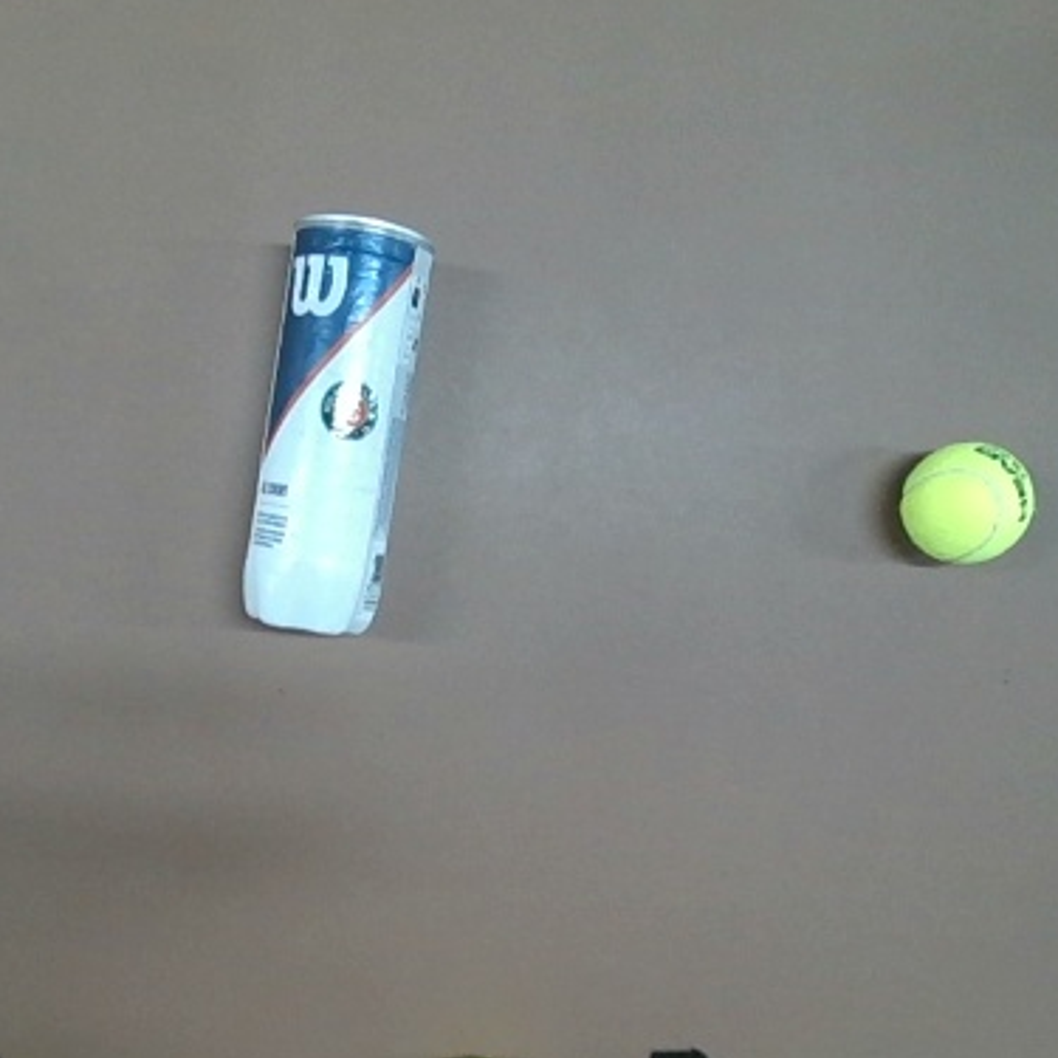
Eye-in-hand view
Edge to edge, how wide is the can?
roughly 6.9 centimetres
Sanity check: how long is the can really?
Best guess, 20.8 centimetres.
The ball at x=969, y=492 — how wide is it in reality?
6.8 centimetres or so.
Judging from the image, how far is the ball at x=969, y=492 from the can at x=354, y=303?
My estimate is 33.9 centimetres.
